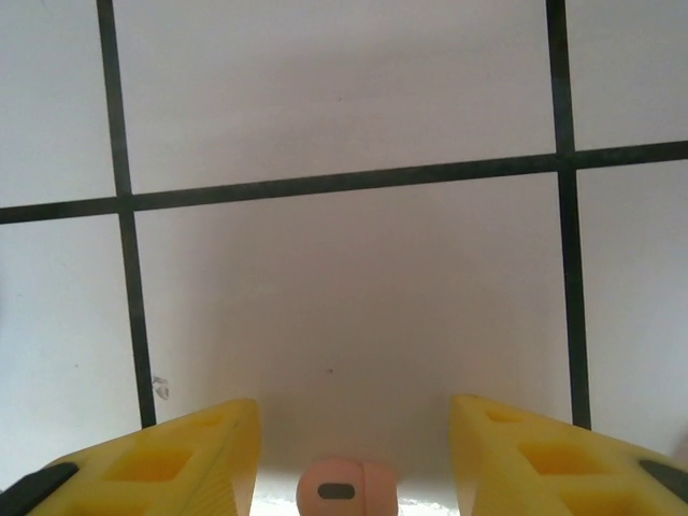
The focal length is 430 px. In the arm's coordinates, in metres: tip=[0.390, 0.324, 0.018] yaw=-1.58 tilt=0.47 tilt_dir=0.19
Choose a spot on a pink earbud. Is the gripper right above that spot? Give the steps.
Pink earbud: at (346, 492)
Spot straight below the gripper: (354, 412)
Error right in the image ≈ -0.001 m
Error up in the image ≈ -0.012 m
Image right, in the arm's axes = (cos(yaw), sin(yaw)) = (cos(-1.58), sin(-1.58)) = (-0.009, -1.000)
Image up, in the arm's axes = (-sin(yaw), cos(yaw)) = (1.000, -0.009)
Move = error right × image right + error up × image up = -0.001 × (-0.009, -1.000) + (-0.012) × (1.000, -0.009) = (-0.012, 0.001) m
Target = tip + move = (0.390, 0.324) + (-0.012, 0.001) = (0.378, 0.325) m
Distance to move = √((-0.012)² + 0.001²) = 0.012 m
Lined up (within 0.02 m)? 0.012 < 0.02, so yes
